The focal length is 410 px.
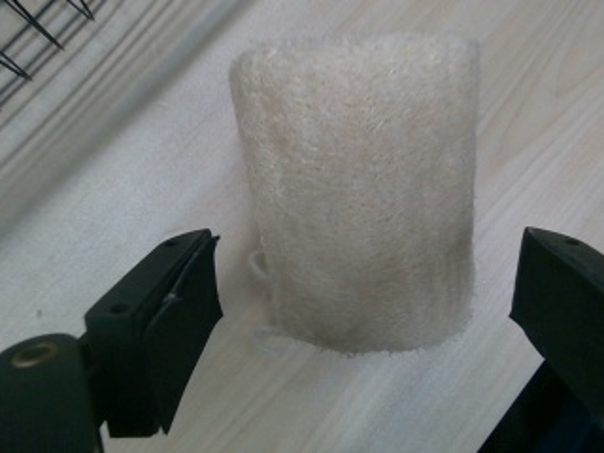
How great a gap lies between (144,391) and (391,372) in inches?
4.42

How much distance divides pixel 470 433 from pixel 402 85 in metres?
0.146

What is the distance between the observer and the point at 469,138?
0.097 m

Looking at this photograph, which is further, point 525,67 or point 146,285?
point 525,67

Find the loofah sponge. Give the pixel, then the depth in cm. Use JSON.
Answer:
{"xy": [361, 189], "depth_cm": 9.1}

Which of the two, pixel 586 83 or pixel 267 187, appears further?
pixel 586 83

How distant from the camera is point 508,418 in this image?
222 mm

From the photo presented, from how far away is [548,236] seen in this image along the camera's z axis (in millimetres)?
87

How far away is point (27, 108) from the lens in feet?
0.445

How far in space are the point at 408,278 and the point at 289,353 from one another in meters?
0.073

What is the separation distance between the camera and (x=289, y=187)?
96 millimetres

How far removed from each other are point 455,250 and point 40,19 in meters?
0.146

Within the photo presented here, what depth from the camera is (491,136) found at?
0.531 feet

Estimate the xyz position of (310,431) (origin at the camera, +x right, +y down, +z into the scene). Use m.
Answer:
(0.003, 0.077, 0.153)

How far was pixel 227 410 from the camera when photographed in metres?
0.148

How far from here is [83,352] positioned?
6.7 cm

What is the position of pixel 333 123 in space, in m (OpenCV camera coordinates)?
(0.007, -0.022, 0.089)

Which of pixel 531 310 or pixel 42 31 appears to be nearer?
pixel 531 310
